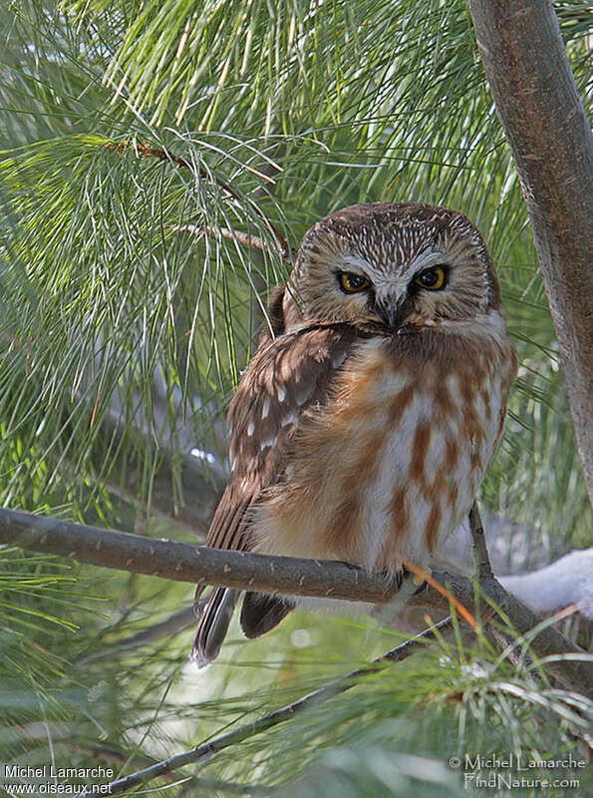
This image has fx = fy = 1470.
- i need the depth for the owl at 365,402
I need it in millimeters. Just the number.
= 482
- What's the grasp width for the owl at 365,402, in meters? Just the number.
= 0.086
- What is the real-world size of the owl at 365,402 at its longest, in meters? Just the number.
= 0.173
